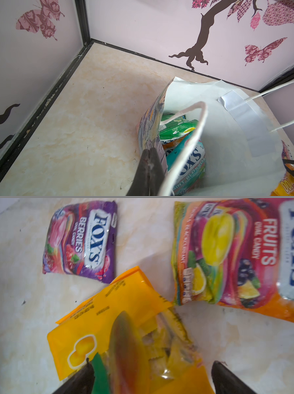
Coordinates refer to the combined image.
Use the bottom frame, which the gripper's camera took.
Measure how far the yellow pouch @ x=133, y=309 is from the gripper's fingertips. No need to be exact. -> approximately 5 centimeters
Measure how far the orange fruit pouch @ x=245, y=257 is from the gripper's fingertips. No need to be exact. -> approximately 13 centimeters
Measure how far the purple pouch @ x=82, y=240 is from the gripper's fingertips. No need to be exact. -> approximately 20 centimeters
